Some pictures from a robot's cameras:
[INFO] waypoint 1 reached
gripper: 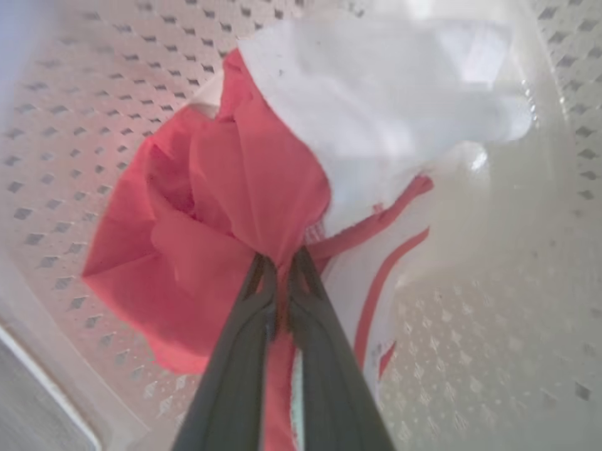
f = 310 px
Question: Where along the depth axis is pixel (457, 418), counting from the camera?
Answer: ~268 millimetres

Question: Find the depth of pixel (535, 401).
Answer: ~247 millimetres

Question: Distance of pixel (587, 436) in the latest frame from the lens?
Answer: ~248 millimetres

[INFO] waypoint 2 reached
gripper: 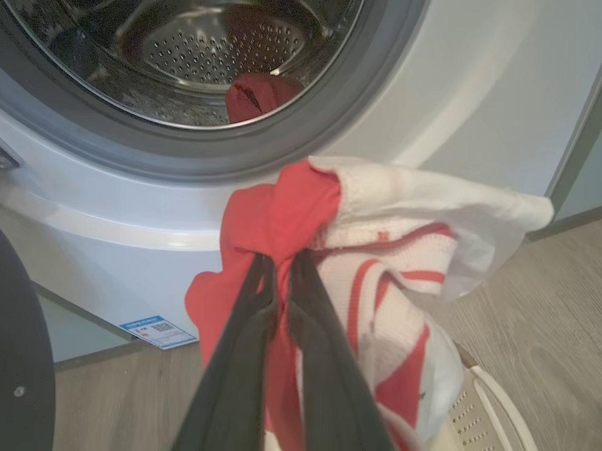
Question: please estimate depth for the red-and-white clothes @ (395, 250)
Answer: ~104 millimetres

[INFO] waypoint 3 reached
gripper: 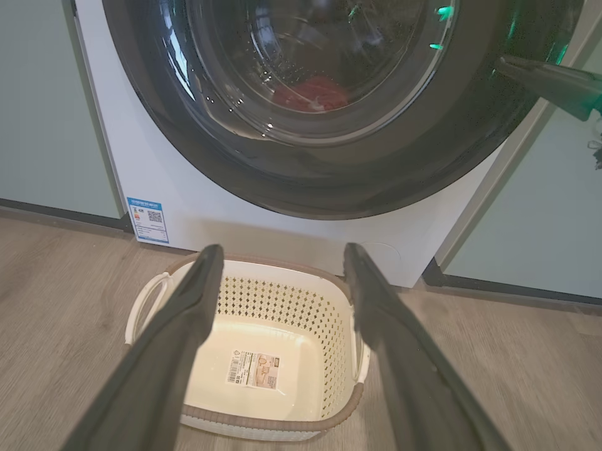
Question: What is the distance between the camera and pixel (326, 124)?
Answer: ~433 millimetres

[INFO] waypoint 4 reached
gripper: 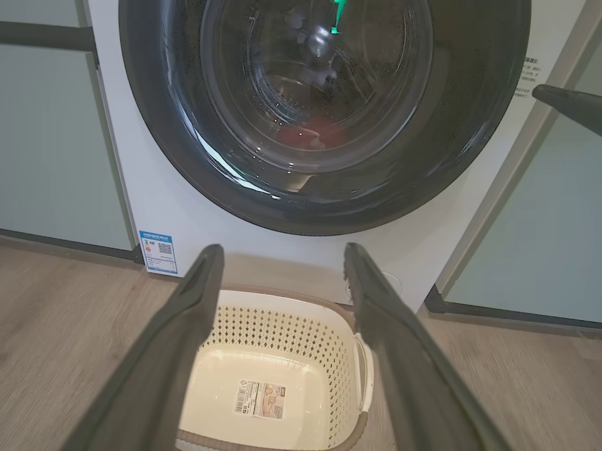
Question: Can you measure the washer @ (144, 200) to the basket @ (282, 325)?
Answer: ~341 millimetres

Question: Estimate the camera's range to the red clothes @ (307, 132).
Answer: ~462 millimetres

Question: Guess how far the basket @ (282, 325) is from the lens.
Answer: ~557 millimetres

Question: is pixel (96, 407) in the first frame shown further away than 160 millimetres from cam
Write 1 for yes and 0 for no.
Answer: 1

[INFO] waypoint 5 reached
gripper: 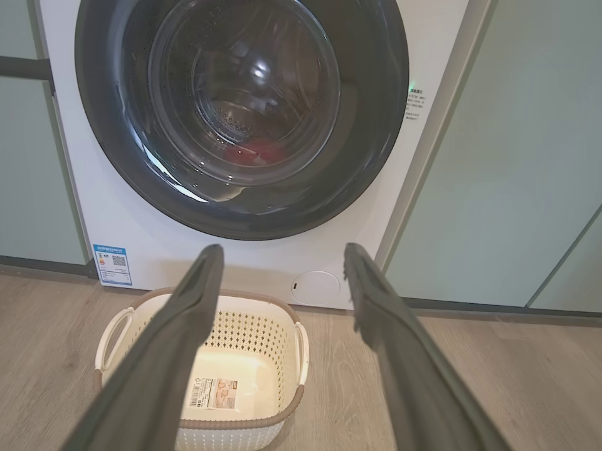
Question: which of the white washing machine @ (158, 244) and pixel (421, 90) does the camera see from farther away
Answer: the white washing machine @ (158, 244)

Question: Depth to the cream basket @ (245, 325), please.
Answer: ~607 millimetres

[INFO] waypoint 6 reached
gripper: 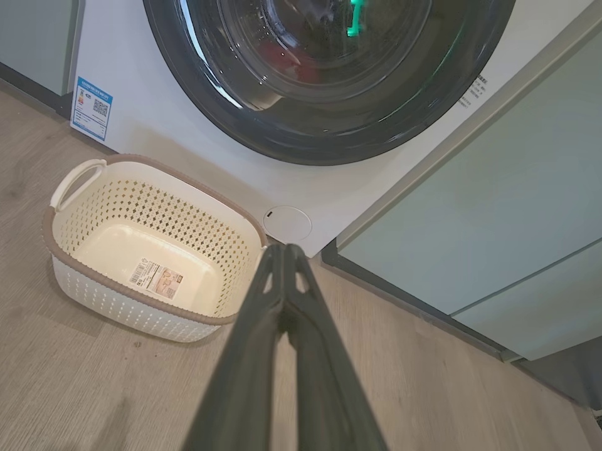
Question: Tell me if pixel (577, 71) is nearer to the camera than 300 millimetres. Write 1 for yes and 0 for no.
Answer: 0

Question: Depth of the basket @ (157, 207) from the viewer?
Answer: ~557 millimetres

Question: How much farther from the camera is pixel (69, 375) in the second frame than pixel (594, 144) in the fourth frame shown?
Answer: 184 millimetres

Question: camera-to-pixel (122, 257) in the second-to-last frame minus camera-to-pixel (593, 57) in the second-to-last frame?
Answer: ~180 millimetres

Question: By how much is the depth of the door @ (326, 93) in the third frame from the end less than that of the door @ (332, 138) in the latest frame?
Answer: 75 millimetres

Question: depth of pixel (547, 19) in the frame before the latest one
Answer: ~436 millimetres

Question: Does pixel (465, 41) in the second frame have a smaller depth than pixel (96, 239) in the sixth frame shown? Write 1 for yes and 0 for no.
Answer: 1

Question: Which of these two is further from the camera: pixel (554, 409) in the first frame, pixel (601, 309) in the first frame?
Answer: pixel (554, 409) in the first frame

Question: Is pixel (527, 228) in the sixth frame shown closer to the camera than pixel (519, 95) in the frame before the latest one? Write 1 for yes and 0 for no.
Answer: 0

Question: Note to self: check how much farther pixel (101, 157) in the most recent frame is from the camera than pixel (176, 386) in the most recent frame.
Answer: ~169 millimetres

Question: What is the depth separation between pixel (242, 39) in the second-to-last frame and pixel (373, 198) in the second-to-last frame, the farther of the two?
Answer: ~136 millimetres

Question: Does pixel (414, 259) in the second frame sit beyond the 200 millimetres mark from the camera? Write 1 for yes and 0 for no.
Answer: 0

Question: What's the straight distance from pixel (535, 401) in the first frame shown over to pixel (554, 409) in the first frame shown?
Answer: ~16 millimetres

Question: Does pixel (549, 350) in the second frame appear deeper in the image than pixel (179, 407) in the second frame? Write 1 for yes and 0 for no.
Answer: 0

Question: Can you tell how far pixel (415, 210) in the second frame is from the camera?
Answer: ~99 millimetres

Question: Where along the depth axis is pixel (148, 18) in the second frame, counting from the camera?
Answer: ~468 millimetres

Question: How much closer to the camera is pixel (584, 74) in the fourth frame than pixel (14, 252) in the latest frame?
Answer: 72 millimetres

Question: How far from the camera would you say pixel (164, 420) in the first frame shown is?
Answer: ~365 millimetres

